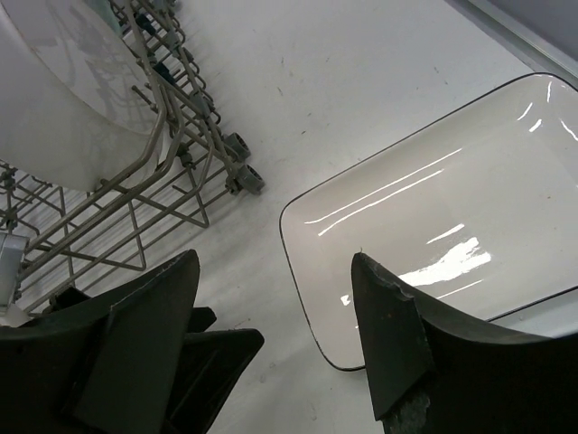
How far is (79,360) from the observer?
0.065m

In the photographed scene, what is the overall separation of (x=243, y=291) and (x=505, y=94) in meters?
0.288

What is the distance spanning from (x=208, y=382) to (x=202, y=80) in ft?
1.280

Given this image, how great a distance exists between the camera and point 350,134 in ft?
1.169

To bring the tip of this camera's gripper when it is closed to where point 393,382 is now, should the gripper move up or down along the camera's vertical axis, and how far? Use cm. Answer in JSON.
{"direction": "down", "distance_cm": 2.6}

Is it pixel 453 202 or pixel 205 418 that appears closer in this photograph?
pixel 205 418

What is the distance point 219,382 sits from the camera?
8.66 inches

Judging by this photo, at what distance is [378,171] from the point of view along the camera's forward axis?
1.023ft

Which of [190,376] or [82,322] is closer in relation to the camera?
[82,322]

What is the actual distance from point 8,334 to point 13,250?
6.57 inches

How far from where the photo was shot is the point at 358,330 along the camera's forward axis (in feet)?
0.948

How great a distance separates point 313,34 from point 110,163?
0.292 metres

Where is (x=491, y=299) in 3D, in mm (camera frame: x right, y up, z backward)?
(147, -56, -255)

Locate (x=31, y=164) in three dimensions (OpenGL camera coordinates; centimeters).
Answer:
(-14.6, 3.3, -19.8)

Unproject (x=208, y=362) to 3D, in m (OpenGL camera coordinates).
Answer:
(-0.049, -0.085, -0.214)

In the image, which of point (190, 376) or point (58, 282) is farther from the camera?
point (58, 282)

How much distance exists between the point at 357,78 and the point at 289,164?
0.115 m

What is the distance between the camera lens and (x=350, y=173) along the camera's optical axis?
1.020 feet

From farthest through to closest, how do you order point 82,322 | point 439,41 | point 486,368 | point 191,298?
1. point 439,41
2. point 191,298
3. point 82,322
4. point 486,368

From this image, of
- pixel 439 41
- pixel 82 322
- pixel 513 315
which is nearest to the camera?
pixel 82 322

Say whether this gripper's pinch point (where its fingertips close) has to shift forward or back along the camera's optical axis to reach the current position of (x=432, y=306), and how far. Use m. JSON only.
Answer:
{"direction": "back", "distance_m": 0.059}

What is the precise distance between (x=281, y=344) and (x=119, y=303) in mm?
253

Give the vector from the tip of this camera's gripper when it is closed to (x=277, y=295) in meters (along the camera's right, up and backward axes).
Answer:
(-0.005, -0.053, -0.189)

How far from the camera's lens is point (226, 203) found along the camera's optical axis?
39.7 centimetres

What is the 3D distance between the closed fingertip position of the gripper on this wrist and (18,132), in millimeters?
158

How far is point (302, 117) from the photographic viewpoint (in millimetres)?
387

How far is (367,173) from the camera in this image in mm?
312
